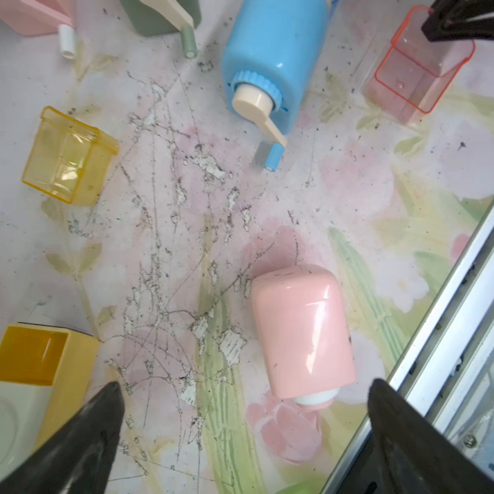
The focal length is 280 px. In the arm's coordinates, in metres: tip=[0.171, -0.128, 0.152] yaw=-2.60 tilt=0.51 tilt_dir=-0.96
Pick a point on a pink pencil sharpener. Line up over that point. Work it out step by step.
Pink pencil sharpener: pixel (301, 329)
Going straight down, the gripper lands at: (253, 309)
Offset right in the picture ≈ 0.028 m
Offset up in the picture ≈ 0.005 m, after correcting for the viewing angle (in raw pixels, the point is below the landing spot)
Picture right, in the arm's axes = (cos(yaw), sin(yaw)) = (cos(-2.60), sin(-2.60)) = (-0.857, -0.516)
Picture up, in the arm's axes = (-sin(yaw), cos(yaw)) = (0.516, -0.857)
Move = offset right · picture right + offset up · picture up = 0.028 · (-0.857, -0.516) + 0.005 · (0.516, -0.857) = (-0.021, -0.019) m
New position = tip + move = (0.171, -0.128) + (-0.021, -0.019) = (0.150, -0.147) m
Distance to move = √((-0.021)² + (-0.019)²) = 0.028 m
Already lined up (within 0.02 m)? 0.028 ≥ 0.02, so no
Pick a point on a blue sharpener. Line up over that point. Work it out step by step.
Blue sharpener: pixel (277, 55)
Going straight down, the gripper lands at: (253, 309)
Offset right in the picture ≈ 0.016 m
Offset up in the picture ≈ 0.148 m
Picture right, in the arm's axes = (cos(yaw), sin(yaw)) = (cos(-2.60), sin(-2.60)) = (-0.857, -0.516)
Picture up, in the arm's axes = (-sin(yaw), cos(yaw)) = (0.516, -0.857)
Move = offset right · picture right + offset up · picture up = 0.016 · (-0.857, -0.516) + 0.148 · (0.516, -0.857) = (0.063, -0.135) m
New position = tip + move = (0.171, -0.128) + (0.063, -0.135) = (0.234, -0.263) m
Distance to move = √(0.063² + (-0.135)²) = 0.149 m
Already lined up (within 0.02 m)? 0.149 ≥ 0.02, so no
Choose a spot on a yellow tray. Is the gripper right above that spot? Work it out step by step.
Yellow tray: pixel (68, 157)
Going straight down, the gripper lands at: (253, 309)
Offset right in the picture ≈ -0.161 m
Offset up in the picture ≈ 0.124 m
Picture right, in the arm's axes = (cos(yaw), sin(yaw)) = (cos(-2.60), sin(-2.60)) = (-0.857, -0.516)
Picture up, in the arm's axes = (-sin(yaw), cos(yaw)) = (0.516, -0.857)
Move = offset right · picture right + offset up · picture up = -0.161 · (-0.857, -0.516) + 0.124 · (0.516, -0.857) = (0.202, -0.023) m
New position = tip + move = (0.171, -0.128) + (0.202, -0.023) = (0.373, -0.151) m
Distance to move = √(0.202² + (-0.023)²) = 0.203 m
Lined up (within 0.02 m)? 0.203 ≥ 0.02, so no
